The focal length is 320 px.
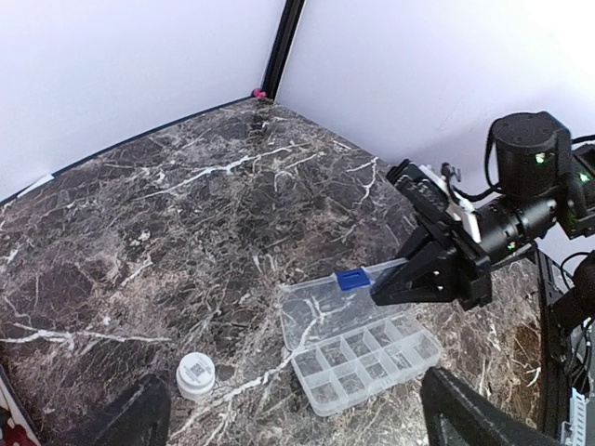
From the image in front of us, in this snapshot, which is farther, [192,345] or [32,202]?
[32,202]

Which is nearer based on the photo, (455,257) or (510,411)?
(455,257)

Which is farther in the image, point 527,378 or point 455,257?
point 527,378

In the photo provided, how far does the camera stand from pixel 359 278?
25.6cm

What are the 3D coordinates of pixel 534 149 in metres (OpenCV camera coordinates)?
(0.190, -0.058, 0.193)

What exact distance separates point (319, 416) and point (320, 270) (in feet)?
0.55

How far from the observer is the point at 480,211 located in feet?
0.86

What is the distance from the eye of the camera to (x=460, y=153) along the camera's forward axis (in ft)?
1.93

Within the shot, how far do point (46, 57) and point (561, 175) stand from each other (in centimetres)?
55.9

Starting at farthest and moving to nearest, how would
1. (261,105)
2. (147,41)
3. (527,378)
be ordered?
(261,105), (147,41), (527,378)

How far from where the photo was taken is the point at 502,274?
0.46 meters

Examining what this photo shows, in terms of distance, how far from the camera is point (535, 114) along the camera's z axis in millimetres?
215

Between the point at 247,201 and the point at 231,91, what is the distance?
35.5 cm

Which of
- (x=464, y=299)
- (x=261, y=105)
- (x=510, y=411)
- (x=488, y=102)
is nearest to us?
(x=464, y=299)

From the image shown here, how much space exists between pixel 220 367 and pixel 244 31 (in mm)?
592

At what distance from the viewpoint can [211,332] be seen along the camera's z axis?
274 mm

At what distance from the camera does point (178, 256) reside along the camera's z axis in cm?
32.2

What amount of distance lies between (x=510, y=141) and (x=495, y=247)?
0.09m

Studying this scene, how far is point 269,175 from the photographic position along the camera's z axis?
469 millimetres

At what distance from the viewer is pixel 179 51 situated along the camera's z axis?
456 mm

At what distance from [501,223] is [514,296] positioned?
282mm

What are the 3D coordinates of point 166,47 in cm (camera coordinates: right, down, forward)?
(-19.5, -28.0, 42.8)

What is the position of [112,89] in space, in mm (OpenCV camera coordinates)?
(-259, -197, 390)
